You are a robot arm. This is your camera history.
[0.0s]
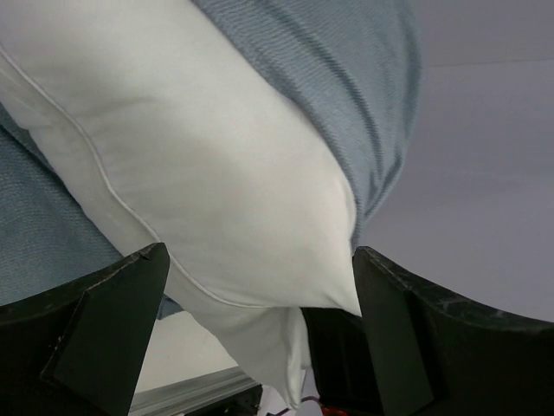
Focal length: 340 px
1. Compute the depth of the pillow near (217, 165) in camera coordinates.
0.185 metres
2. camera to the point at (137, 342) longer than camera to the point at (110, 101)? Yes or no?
No
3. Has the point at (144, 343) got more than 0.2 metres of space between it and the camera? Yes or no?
No
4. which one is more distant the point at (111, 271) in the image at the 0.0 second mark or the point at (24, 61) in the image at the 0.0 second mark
The point at (24, 61) in the image at the 0.0 second mark
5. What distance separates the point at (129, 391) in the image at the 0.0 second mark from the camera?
0.111 metres
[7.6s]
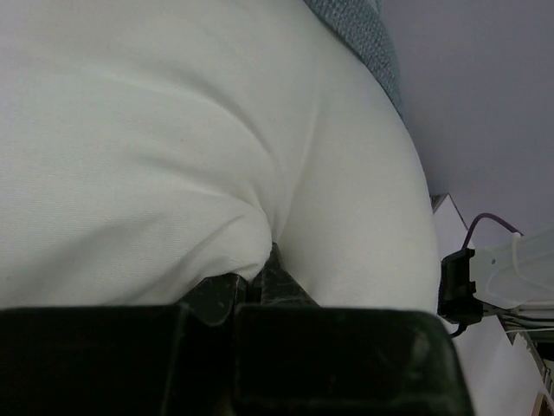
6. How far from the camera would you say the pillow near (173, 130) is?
0.131 metres
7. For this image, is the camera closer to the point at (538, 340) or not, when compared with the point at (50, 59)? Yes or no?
No
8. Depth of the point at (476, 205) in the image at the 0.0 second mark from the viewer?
0.677 metres
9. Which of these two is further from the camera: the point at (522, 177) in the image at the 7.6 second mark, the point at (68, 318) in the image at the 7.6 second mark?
The point at (522, 177) in the image at the 7.6 second mark
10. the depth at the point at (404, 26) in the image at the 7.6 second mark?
0.593 metres
